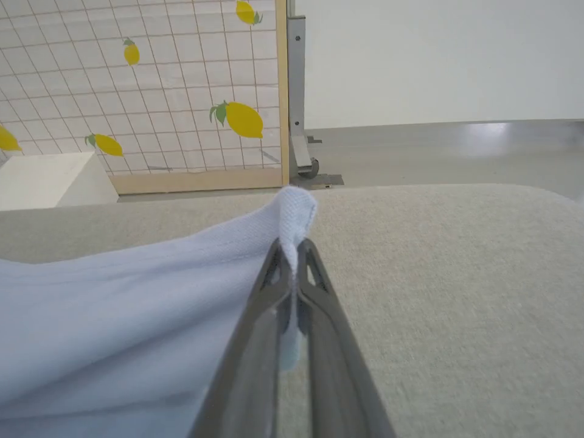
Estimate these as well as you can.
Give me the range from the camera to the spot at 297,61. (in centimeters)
77.8 centimeters
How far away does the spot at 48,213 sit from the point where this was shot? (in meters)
0.247 meters
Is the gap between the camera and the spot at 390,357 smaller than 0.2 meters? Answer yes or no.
Yes
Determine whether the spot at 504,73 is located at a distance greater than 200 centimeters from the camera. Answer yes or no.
No
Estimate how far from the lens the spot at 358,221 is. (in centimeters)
23.8 centimeters
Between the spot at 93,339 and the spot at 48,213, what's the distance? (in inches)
6.5 inches
